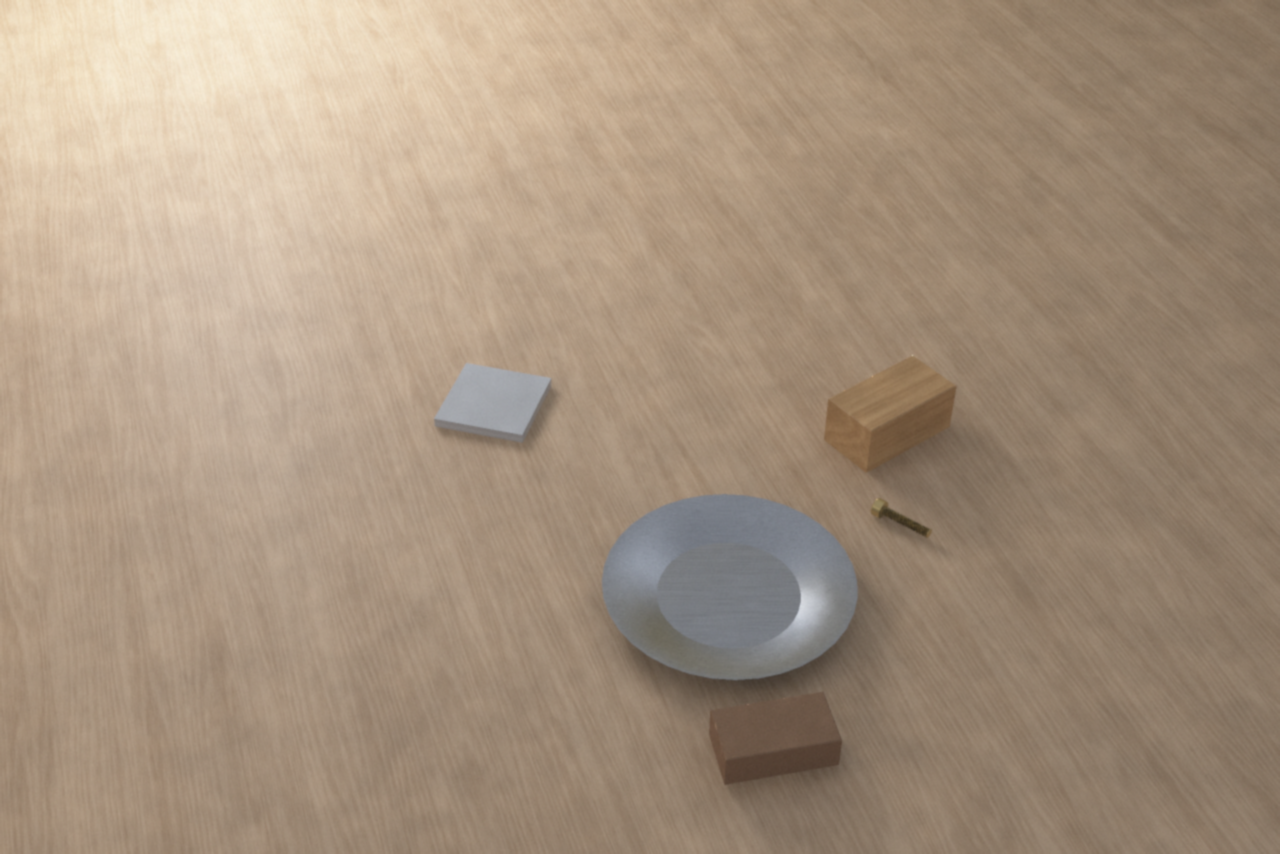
Prompt: Quick one: depth of the block at pixel (889,413)? Reply in plain English.
Response: Relative to the camera, the block at pixel (889,413) sits at a depth of 133 cm.

Prompt: Report the depth value at the point at (618,570). Reply in plain English.
Response: Relative to the camera, the point at (618,570) sits at a depth of 123 cm.

Prompt: Please determine how far apart the bolt at pixel (895,516) and the point at (618,570) are. Reply in plain English.
Response: From the bolt at pixel (895,516) to the point at (618,570) it is 23 cm.

Prompt: What distance separates the box at pixel (774,738) from the camera? Reply in plain English.
Response: The range from the camera to the box at pixel (774,738) is 109 cm.

Prompt: How much further away from here is the point at (174,333) than the point at (767,764)? Reply in plain English.
Response: Subtracting the depth of the point at (767,764) from that of the point at (174,333) gives 39 cm.

Prompt: What depth does the camera see the bolt at pixel (895,516) at? Reply in plain English.
Response: The bolt at pixel (895,516) appears at a camera distance of 129 cm.

Prompt: the plate at pixel (729,586) vs the point at (474,373), which is further away
Reply in plain English.
Response: Between the plate at pixel (729,586) and the point at (474,373), the object deeper in the scene is the point at (474,373).

